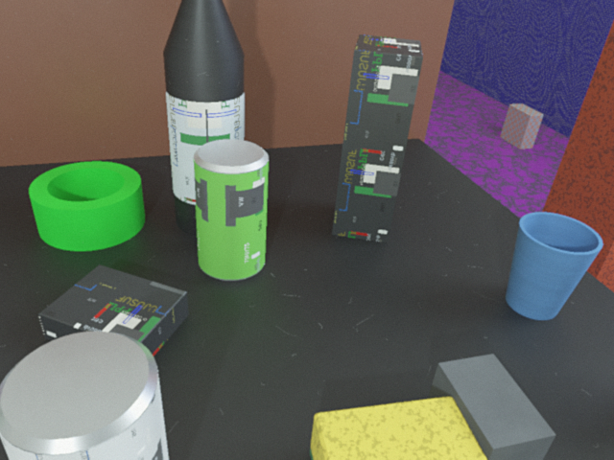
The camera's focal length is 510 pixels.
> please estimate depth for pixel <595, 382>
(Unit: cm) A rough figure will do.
Close to 42 centimetres.
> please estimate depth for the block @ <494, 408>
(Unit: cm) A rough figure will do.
Close to 33 centimetres.
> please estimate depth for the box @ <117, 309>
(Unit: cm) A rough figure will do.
Close to 41 centimetres.
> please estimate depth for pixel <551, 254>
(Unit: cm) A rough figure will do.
Close to 43 centimetres.
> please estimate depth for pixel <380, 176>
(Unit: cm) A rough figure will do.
Close to 53 centimetres.
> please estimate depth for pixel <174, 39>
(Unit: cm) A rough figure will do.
Close to 46 centimetres.
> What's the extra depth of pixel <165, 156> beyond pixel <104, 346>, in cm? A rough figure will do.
Something like 45 centimetres.
